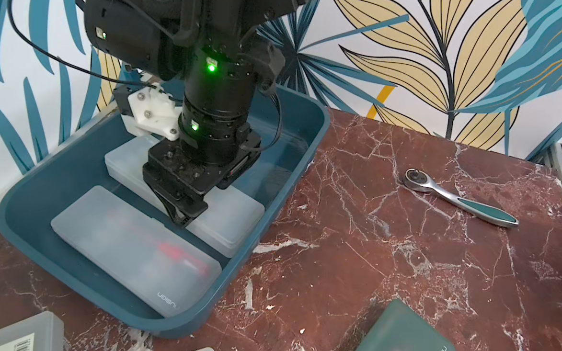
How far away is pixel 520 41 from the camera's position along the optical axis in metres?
0.482

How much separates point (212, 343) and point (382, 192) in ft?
0.955

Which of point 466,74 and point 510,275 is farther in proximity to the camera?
point 466,74

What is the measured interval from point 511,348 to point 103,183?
1.634 ft

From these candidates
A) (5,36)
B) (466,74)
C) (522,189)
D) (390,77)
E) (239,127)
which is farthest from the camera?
(390,77)

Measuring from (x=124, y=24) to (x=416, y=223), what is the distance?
1.256 feet

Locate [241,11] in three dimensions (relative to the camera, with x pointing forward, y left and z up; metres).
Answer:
(0.197, 0.024, 0.091)

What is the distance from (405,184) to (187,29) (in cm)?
36.4

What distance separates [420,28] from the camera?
1.697 feet

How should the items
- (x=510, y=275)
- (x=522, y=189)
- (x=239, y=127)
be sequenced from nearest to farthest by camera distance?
1. (x=239, y=127)
2. (x=510, y=275)
3. (x=522, y=189)

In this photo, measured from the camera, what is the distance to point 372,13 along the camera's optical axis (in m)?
0.529

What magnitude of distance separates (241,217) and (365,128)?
0.284 metres

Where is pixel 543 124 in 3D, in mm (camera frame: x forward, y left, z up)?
(543, -432, 77)

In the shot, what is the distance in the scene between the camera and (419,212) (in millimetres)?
439

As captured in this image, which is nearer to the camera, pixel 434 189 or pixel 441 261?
pixel 441 261

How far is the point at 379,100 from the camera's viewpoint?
2.026ft

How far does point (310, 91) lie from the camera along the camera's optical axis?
660 millimetres

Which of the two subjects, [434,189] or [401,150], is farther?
[401,150]

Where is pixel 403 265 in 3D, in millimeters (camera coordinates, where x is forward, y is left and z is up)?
(384, -147, -102)

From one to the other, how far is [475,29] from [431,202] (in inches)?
9.88

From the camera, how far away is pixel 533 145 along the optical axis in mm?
570

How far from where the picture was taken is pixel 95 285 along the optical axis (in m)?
0.325

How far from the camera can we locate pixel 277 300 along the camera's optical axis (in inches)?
13.57
